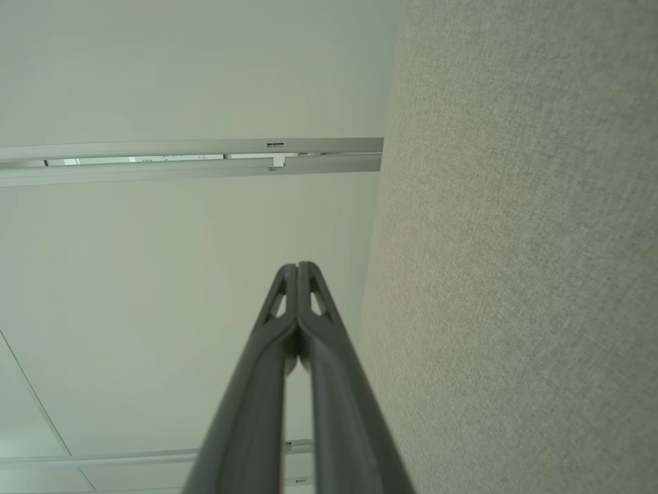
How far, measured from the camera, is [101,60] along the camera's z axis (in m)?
0.524

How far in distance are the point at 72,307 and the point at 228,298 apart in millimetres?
367

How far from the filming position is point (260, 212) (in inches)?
27.73

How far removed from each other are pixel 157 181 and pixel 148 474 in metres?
0.967

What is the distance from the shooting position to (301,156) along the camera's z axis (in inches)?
26.53

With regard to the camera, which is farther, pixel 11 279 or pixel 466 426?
pixel 11 279

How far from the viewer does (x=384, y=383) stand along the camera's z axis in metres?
0.388

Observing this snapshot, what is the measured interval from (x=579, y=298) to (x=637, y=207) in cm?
4.3

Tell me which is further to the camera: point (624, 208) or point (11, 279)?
point (11, 279)

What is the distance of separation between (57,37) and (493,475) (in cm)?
78.9

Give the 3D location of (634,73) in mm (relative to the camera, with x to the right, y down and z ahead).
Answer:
(108, -61, 126)

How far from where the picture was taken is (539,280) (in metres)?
0.171

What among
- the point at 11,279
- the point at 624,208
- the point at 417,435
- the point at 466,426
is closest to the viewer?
the point at 624,208

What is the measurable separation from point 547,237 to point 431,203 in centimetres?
10.9

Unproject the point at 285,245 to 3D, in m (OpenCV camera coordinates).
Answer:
(-0.098, -0.002, 0.751)

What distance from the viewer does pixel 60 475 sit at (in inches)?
37.59

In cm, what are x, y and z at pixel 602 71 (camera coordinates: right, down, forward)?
(10.5, -6.8, 13.8)

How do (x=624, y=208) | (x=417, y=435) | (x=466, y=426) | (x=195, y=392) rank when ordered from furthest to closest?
(x=195, y=392), (x=417, y=435), (x=466, y=426), (x=624, y=208)

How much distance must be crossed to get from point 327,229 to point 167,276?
0.377 meters

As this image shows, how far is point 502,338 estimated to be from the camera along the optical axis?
0.644 ft

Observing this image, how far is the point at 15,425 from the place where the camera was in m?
0.843

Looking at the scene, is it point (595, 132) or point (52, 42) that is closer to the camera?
point (595, 132)

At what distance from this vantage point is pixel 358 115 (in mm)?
661
